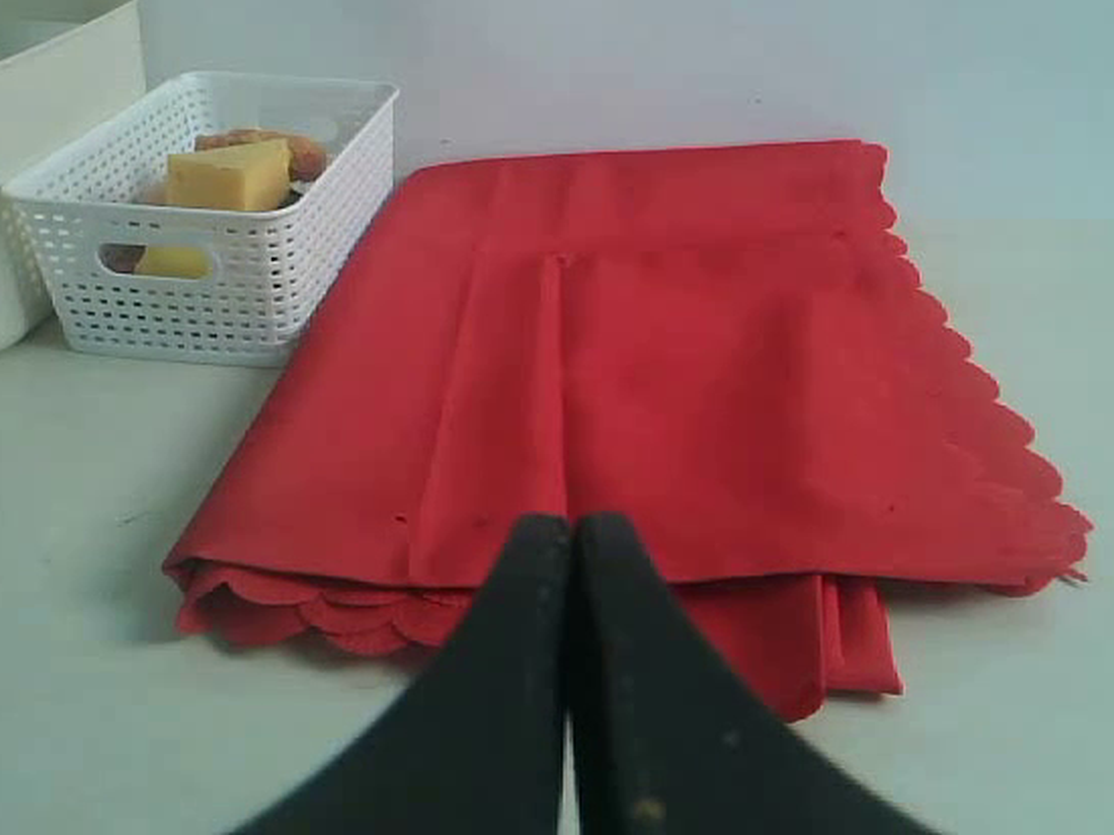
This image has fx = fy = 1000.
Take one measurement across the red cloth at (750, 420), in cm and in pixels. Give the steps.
Actual size ≈ 34.9 cm
Edge pixels: (291, 360), (1046, 459)
Apparent size = √((1046 − 291)² + (459 − 360)²) = 761 px
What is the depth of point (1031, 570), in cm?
37.1
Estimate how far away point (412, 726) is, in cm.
7.3
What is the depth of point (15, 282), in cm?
50.7
